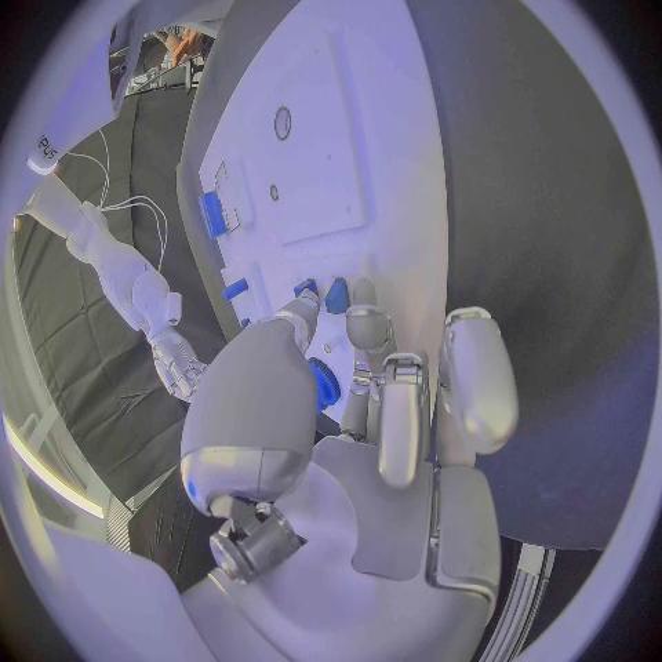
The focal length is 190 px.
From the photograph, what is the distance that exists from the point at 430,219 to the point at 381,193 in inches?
1.30

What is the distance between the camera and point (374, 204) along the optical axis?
108 mm

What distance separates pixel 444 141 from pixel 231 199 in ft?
0.726

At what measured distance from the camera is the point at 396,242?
0.109 meters

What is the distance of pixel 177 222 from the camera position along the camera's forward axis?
769 mm

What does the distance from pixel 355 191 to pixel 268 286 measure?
169mm

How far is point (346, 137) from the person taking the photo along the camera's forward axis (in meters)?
0.092

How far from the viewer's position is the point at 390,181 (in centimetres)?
9.4

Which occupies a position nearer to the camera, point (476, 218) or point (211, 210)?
point (476, 218)

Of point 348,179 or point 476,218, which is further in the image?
point 348,179

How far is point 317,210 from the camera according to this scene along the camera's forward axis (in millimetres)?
131

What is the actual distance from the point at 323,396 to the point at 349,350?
0.085m

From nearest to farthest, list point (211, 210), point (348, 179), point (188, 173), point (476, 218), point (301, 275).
point (476, 218) < point (348, 179) < point (301, 275) < point (211, 210) < point (188, 173)

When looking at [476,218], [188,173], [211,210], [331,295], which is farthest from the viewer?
[188,173]

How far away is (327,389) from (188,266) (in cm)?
115.6

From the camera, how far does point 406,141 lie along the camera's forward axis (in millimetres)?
78

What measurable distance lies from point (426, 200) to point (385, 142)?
36 millimetres

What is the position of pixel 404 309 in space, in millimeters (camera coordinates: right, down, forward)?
(49, -13, 126)

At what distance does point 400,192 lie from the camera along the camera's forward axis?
94 mm

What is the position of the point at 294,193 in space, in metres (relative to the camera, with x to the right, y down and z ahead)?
(-0.033, -0.093, 0.139)

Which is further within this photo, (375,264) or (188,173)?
(188,173)

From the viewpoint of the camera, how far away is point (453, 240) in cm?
8.8

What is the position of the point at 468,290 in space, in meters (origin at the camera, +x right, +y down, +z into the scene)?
(0.078, -0.020, 0.093)
